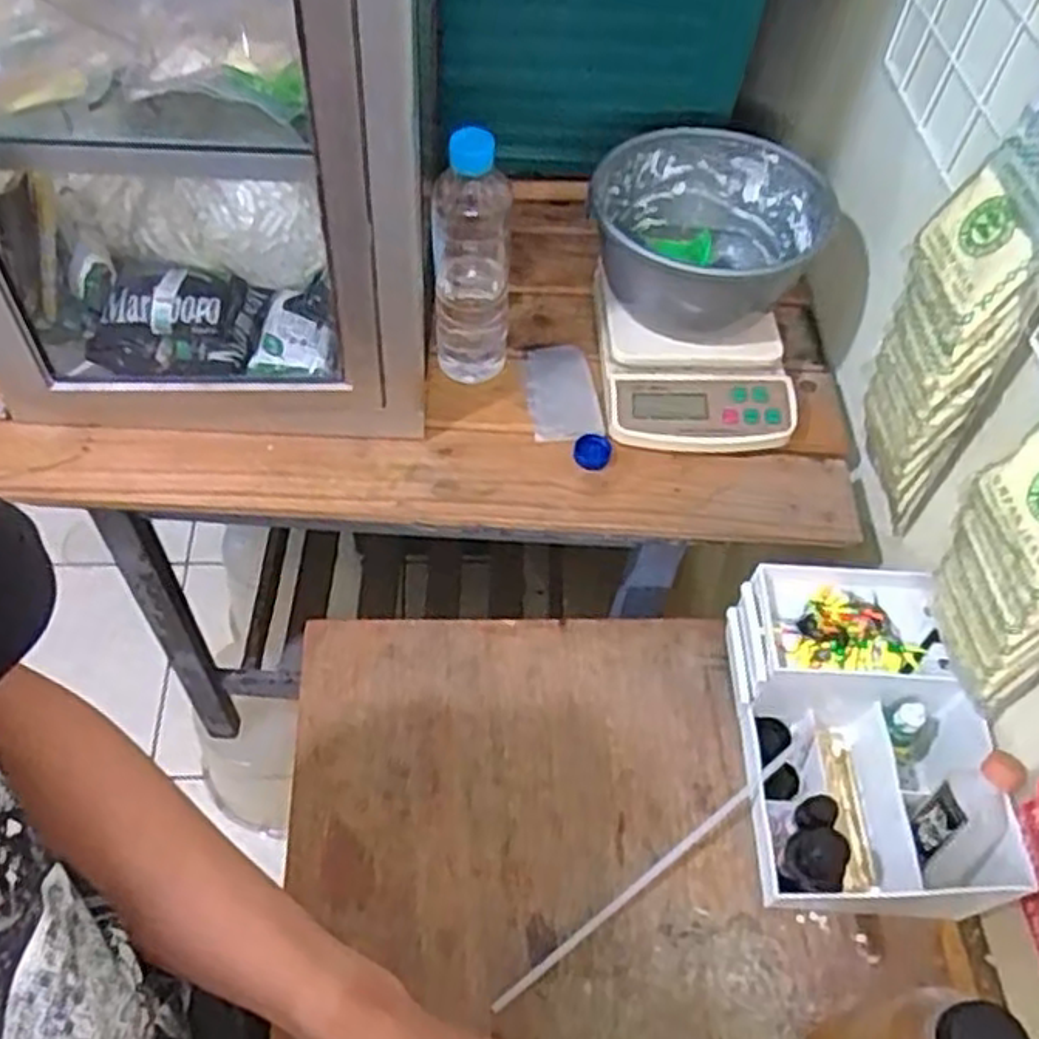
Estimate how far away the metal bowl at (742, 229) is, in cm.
79.7
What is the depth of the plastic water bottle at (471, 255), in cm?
74.7
